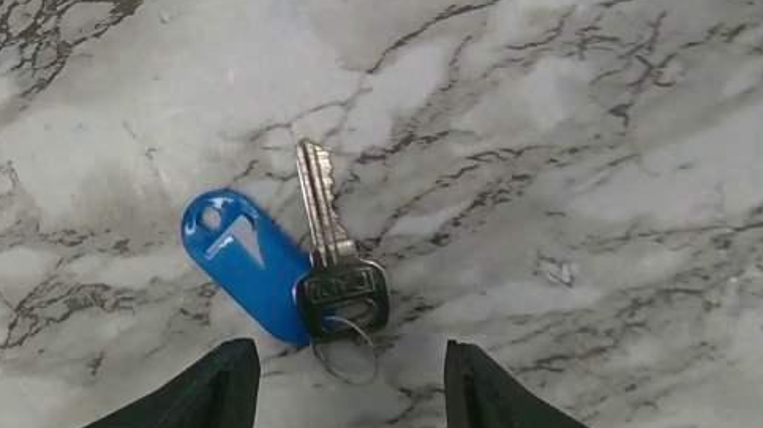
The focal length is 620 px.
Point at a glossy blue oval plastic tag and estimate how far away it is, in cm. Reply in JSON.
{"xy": [237, 245], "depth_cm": 16.0}
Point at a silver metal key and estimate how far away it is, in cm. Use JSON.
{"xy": [346, 285], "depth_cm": 16.3}
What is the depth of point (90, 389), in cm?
17.9
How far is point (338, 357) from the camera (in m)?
0.172
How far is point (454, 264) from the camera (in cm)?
16.4
